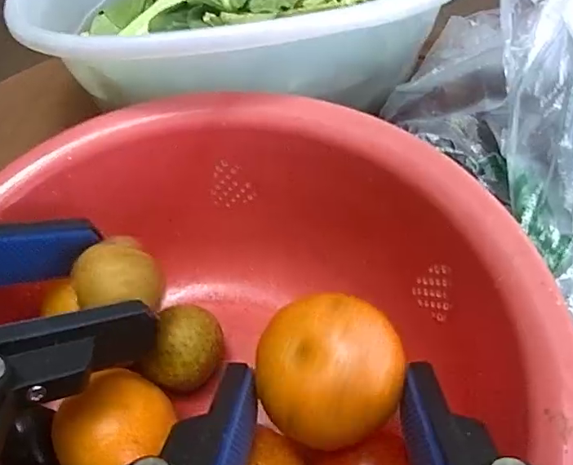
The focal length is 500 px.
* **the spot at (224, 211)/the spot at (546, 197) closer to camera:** the spot at (546, 197)
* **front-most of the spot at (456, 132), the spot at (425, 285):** the spot at (425, 285)
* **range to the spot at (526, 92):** 13.0 centimeters
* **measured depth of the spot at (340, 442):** 10.4 centimeters
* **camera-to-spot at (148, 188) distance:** 17.2 centimeters
